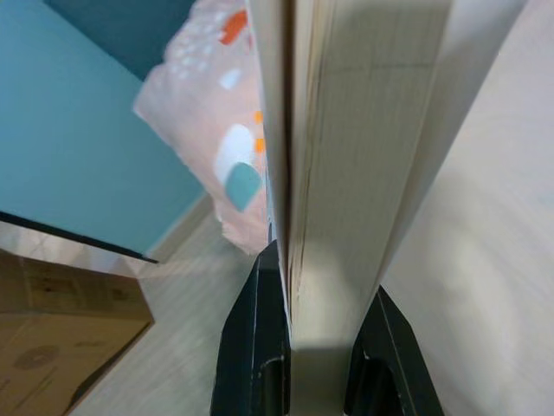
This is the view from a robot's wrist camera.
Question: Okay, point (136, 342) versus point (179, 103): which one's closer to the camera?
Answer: Point (179, 103).

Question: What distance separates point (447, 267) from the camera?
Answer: About 29 cm.

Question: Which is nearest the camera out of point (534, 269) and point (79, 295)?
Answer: Point (534, 269).

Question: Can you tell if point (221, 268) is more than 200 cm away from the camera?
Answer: No.

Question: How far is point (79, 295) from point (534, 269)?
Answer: About 94 cm.

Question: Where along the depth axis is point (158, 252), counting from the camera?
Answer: About 105 cm.

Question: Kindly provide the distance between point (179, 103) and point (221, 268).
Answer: About 60 cm.

